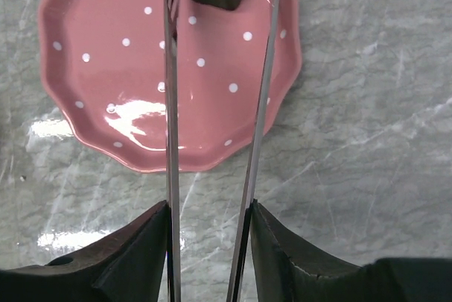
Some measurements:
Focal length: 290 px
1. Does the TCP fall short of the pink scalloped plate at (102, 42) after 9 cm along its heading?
Yes
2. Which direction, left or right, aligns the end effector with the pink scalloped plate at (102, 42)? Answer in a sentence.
Relative to the gripper, the pink scalloped plate at (102, 42) is on the left.
